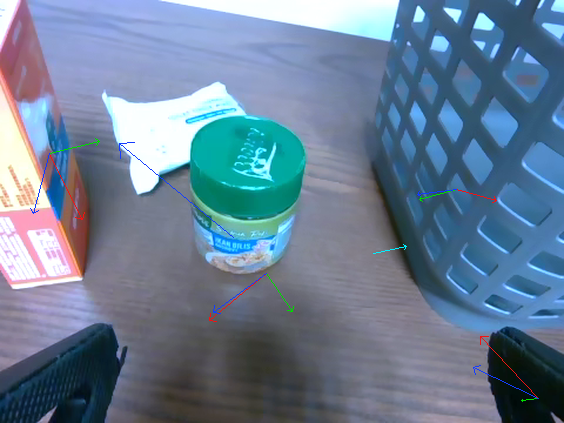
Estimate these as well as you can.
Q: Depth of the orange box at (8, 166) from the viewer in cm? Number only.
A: 17.3
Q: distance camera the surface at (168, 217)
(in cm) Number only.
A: 28.4
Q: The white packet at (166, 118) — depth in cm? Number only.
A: 30.0
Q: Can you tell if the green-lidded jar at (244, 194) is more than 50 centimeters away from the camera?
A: No.
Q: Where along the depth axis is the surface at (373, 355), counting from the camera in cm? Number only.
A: 23.0
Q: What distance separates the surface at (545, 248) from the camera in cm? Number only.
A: 16.8
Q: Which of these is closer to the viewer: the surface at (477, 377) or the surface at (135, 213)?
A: surface at (477, 377)
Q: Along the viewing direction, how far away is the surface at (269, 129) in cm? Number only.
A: 23.3
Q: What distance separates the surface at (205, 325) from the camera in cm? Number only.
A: 23.2
